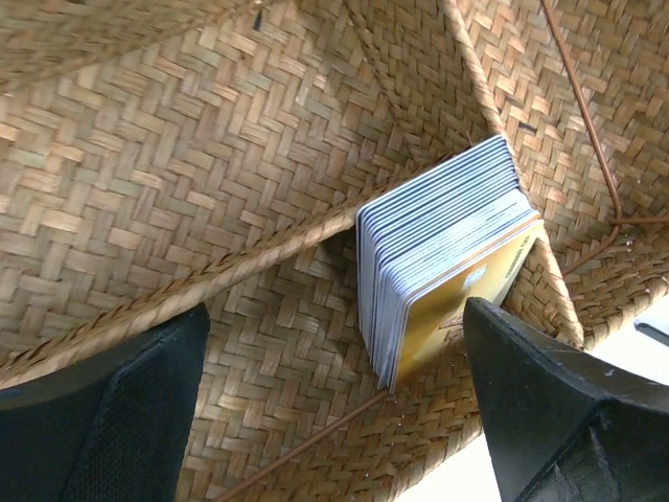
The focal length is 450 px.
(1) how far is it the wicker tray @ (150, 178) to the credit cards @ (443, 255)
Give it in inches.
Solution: about 3.9 inches
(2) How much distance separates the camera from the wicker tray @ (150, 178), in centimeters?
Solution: about 15.2 centimeters
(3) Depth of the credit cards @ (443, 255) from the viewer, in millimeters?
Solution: about 124 millimeters
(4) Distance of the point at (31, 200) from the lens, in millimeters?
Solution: about 141 millimeters
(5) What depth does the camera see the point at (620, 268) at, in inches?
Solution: about 7.1 inches
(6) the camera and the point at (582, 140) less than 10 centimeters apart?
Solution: no
